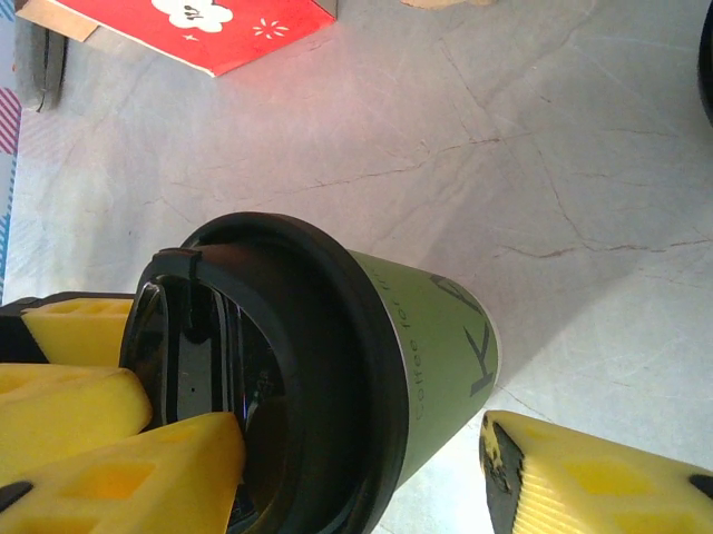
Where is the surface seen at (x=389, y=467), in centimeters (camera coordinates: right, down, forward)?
(0.7, 3.9, 8.5)

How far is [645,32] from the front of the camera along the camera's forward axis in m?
0.153

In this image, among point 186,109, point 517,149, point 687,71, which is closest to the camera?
point 687,71

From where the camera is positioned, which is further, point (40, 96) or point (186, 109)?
point (40, 96)

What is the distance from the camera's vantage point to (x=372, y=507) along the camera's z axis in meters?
0.084

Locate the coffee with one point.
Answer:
(435, 356)

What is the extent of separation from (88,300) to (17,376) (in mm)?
56

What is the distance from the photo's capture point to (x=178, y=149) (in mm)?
330

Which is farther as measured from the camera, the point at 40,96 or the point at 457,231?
the point at 40,96

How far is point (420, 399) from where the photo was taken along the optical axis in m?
0.100

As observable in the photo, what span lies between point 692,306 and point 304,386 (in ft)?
0.445

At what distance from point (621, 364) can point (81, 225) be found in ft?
1.519

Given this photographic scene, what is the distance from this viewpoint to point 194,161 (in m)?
0.316

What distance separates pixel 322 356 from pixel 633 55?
0.517ft

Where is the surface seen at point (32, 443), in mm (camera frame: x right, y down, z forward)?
(-71, 39, 96)

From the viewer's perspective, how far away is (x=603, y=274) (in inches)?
6.22

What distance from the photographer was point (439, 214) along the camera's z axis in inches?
7.80

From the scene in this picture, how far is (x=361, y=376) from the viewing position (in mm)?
90
